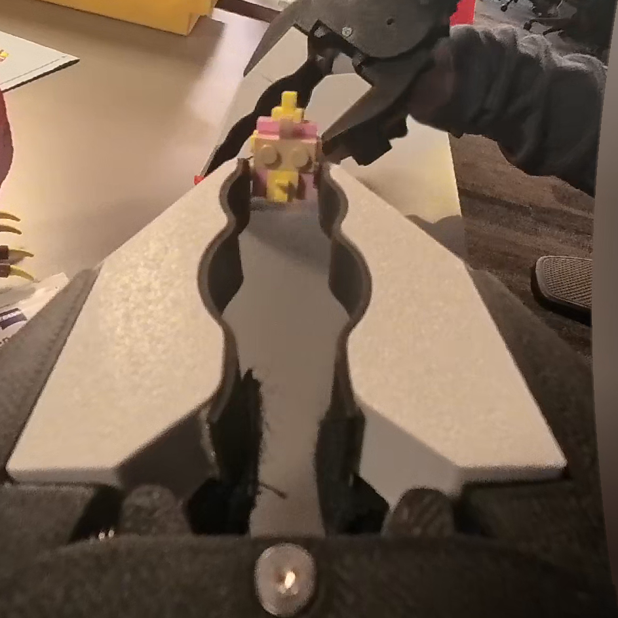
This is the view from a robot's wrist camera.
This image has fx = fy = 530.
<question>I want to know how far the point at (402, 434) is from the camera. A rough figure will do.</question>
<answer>0.07 m</answer>
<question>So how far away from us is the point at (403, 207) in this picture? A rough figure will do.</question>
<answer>0.34 m</answer>
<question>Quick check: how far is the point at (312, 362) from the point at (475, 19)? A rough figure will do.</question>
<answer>4.56 m</answer>
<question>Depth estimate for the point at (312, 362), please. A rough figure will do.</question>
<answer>0.23 m</answer>
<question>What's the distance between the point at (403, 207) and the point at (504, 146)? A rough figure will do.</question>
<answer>0.08 m</answer>
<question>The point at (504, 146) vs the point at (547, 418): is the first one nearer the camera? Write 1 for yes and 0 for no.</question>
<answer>0</answer>
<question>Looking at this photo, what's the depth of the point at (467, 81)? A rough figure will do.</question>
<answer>0.30 m</answer>
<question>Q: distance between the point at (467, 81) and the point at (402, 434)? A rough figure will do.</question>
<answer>0.29 m</answer>
